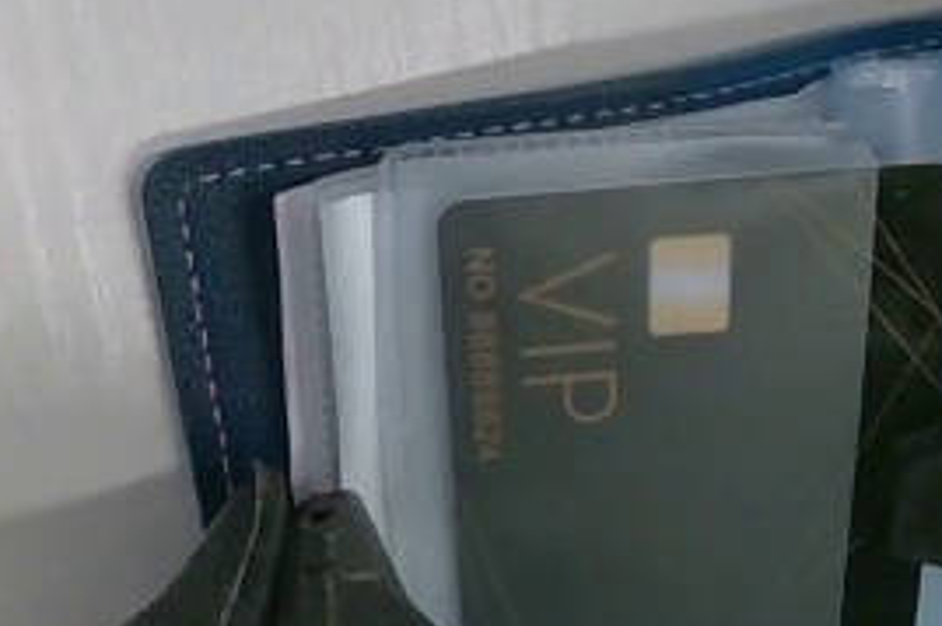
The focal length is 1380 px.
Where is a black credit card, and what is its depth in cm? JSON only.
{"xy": [688, 365], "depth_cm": 14.7}
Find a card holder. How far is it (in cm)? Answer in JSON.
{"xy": [204, 194], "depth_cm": 14.1}
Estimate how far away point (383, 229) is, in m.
0.14
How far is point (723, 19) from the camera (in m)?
0.16
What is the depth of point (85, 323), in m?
0.14
